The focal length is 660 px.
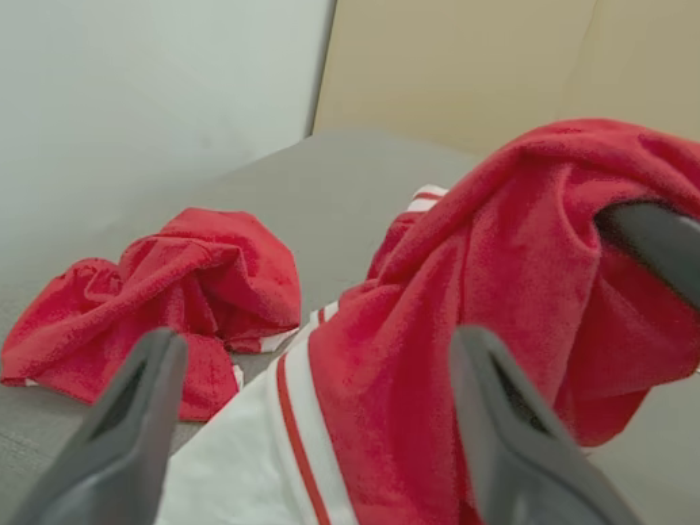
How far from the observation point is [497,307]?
19.8 cm

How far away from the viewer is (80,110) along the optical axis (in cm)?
91.3

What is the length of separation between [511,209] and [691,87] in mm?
1332

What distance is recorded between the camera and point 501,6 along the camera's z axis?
1.434 meters

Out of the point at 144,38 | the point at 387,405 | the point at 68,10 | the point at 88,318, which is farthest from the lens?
the point at 144,38

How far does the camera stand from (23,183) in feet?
2.801

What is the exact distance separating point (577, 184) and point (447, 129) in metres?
1.400

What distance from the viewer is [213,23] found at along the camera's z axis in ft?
3.861

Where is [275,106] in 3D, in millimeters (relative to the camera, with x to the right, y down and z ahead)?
(-171, -359, 1531)

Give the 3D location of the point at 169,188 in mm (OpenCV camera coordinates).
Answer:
(-333, -137, 1213)

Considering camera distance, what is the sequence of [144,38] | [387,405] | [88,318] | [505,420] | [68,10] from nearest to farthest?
[505,420]
[387,405]
[88,318]
[68,10]
[144,38]

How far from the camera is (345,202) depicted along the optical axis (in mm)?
791

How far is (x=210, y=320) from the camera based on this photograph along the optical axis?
18.23 inches

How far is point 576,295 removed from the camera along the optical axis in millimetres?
192

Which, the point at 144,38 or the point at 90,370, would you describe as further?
the point at 144,38

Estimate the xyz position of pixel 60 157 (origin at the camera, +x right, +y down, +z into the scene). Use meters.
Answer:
(-0.405, -0.148, 0.905)

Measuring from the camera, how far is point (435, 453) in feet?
0.667

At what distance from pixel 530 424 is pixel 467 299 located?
11.7 centimetres

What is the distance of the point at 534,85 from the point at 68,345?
1269mm

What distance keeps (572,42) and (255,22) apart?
2.120 ft

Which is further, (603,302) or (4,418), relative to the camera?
(4,418)

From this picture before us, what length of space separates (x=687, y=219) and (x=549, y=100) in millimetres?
1339
